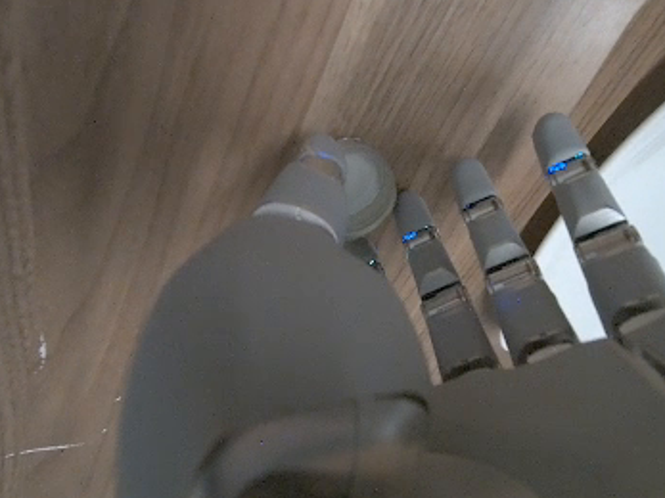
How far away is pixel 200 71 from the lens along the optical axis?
130mm

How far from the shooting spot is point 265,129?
0.144 meters

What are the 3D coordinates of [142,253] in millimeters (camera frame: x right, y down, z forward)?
(-70, 2, 163)

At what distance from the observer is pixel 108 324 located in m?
0.181

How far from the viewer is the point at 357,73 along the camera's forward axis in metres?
0.139

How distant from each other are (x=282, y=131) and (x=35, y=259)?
3.79 inches

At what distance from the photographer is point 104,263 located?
0.162m

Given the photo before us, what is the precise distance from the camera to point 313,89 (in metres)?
0.139

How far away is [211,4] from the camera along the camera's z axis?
0.393 feet

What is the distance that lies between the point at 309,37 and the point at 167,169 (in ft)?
0.199

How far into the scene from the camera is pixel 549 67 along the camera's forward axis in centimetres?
15.4

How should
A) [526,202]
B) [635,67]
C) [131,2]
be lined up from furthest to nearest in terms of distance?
[526,202] → [635,67] → [131,2]

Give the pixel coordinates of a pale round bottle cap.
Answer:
(357, 182)

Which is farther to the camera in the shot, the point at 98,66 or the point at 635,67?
the point at 635,67

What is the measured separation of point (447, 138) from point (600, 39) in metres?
0.063

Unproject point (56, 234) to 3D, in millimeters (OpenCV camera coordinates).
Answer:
(-93, -4, 151)

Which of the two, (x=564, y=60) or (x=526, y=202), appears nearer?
(x=564, y=60)

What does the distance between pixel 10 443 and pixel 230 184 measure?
175 mm
